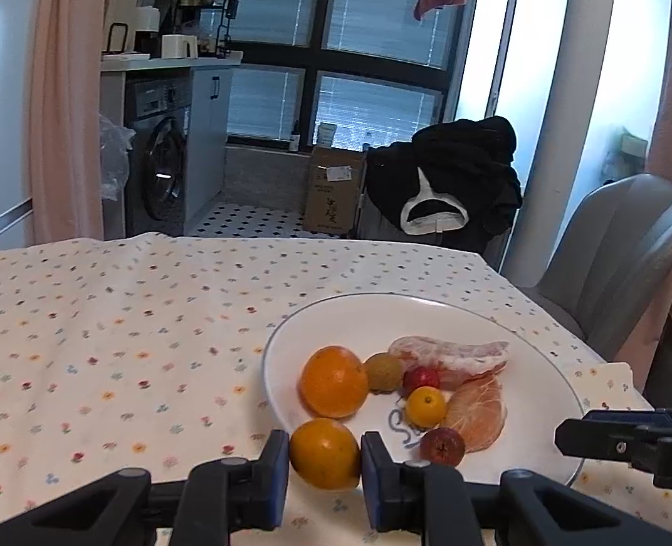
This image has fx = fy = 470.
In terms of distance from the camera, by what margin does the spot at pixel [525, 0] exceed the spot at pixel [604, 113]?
0.418 m.
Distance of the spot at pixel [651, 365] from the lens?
1.150 m.
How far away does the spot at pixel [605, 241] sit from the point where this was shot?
1.081 m.
